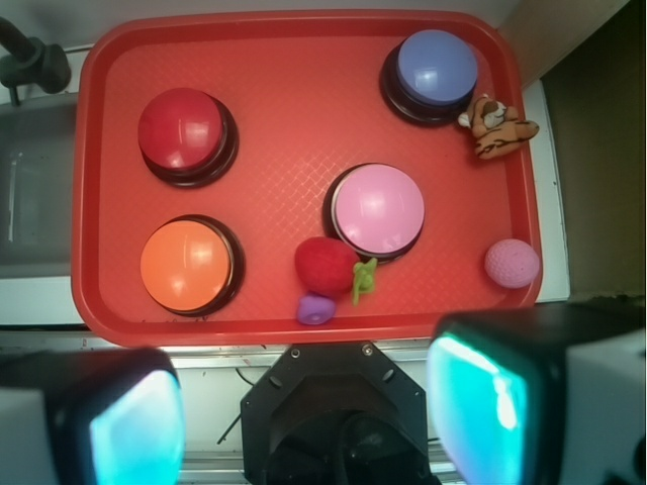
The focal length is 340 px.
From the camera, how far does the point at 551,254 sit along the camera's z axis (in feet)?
1.013

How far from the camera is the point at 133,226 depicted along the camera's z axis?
0.968 ft

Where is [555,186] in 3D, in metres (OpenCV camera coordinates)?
(0.246, -0.060, 0.315)

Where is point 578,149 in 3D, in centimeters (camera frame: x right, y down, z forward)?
(25.4, -9.2, 29.1)

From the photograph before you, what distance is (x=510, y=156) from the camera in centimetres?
30.3

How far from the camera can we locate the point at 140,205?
297 mm

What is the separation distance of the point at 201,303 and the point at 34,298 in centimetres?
17.1

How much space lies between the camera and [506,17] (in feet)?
0.981

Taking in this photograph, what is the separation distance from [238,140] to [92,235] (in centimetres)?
15.5

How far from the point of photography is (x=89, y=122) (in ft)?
0.962

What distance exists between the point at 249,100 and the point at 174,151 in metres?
0.088

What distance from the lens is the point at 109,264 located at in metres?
0.292

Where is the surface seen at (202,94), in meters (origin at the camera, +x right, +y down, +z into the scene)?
(-0.088, -0.129, 0.275)

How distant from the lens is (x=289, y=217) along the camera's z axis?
0.299 metres

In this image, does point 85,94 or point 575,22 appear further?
point 85,94

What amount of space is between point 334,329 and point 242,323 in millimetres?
79

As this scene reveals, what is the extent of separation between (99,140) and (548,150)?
43.5 cm

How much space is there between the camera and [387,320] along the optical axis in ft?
0.935

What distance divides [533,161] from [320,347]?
273mm
